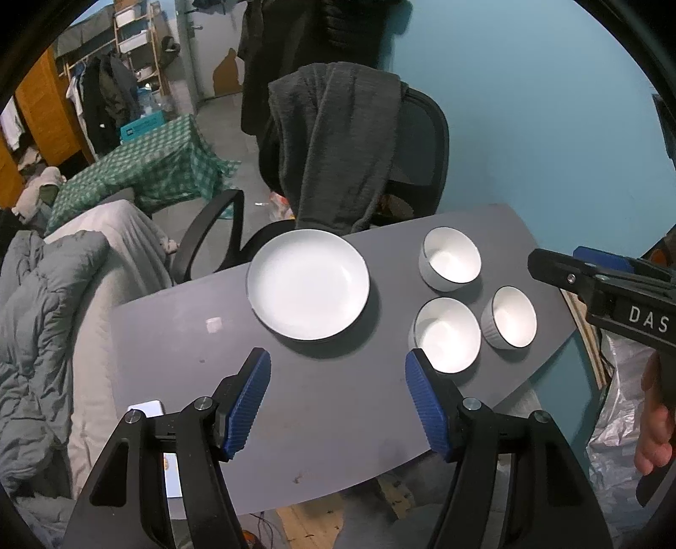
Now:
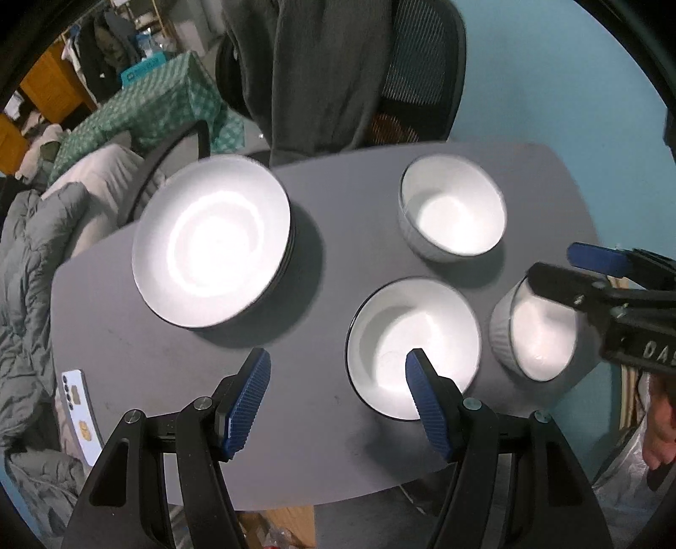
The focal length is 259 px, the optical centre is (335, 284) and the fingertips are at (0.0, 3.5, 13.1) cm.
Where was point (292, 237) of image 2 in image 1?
[370, 285]
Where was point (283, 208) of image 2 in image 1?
[361, 265]
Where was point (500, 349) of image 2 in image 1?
[490, 336]
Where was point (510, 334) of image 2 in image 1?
[496, 327]
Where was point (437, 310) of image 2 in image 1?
[452, 317]
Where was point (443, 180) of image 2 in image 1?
[443, 242]
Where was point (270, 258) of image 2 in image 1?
[356, 298]
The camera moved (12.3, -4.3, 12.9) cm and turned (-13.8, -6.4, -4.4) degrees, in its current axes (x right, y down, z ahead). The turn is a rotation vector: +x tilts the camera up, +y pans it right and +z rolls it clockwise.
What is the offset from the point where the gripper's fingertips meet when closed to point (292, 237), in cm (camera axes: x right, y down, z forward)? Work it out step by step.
Same point in image 1: (370, 285)
Lens distortion: small
Without the rotation = (370, 285) rotated by (13.8, 6.4, 4.4) degrees = (404, 225)
Shift in x = 404 − 292 = 112 px
Pixels from centre = 404 − 335 = 69 px
Depth = (focal length × move right − pixels from centre × move ahead) / shift = (259 × 12.3 − 69 × 12.9) / 112 = (3185.7 − 890.1) / 112 = 2295.6 / 112 = 20.5 cm
Right of the camera = (x − centre x) × depth / focal length = (292 − 335) × 20.5 / 259 = -3.4 cm
Down from the camera = (y − centre y) × depth / focal length = (237 − 284) × 20.5 / 259 = -3.7 cm
From the fingertips = (right, down, depth) − fingertips = (-3.4, -3.7, 20.5) − (0.0, 3.5, 13.1) = (-3.4, -7.2, 7.4) cm
Is that point where the fingertips would close? no
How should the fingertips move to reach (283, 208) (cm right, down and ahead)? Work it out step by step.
Same point in image 1: (361, 265)
Lens distortion: small
Without the rotation = (361, 265) rotated by (13.8, 6.4, 4.4) degrees = (397, 202)
Shift in x = 397 − 283 = 114 px
Pixels from centre = 397 − 335 = 62 px
Depth = (focal length × move right − pixels from centre × move ahead) / shift = (259 × 12.3 − 62 × 12.9) / 114 = (3185.7 − 799.8) / 114 = 2385.9 / 114 = 20.9 cm
Right of the camera ≈ -4.5 cm
Down from the camera ≈ -6.4 cm
From the fingertips = (right, down, depth) − fingertips = (-4.5, -6.4, 20.9) − (0.0, 3.5, 13.1) = (-4.5, -9.9, 7.8) cm
Is that point where the fingertips would close? no
